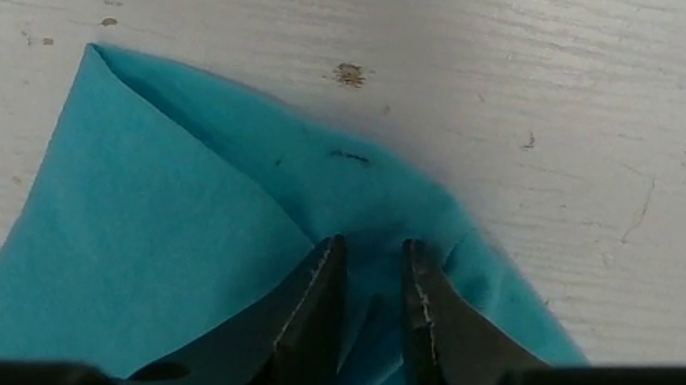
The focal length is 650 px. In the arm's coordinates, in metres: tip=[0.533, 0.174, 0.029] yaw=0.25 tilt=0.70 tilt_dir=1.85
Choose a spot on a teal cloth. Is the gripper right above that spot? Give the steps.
Teal cloth: pixel (183, 190)
Going straight down, the gripper lands at: (371, 254)
Offset right in the picture ≈ -0.043 m
Offset up in the picture ≈ 0.015 m
Picture right, in the arm's axes = (cos(yaw), sin(yaw)) = (cos(0.25), sin(0.25)) = (0.969, 0.247)
Picture up, in the arm's axes = (-sin(yaw), cos(yaw)) = (-0.247, 0.969)
Move = offset right × picture right + offset up × picture up = -0.043 × (0.969, 0.247) + 0.015 × (-0.247, 0.969) = (-0.045, 0.004) m
New position = tip + move = (0.533, 0.174) + (-0.045, 0.004) = (0.488, 0.178) m
Distance to move = √((-0.045)² + 0.004²) = 0.045 m
Lined up (within 0.02 m)? 0.045 ≥ 0.02, so no
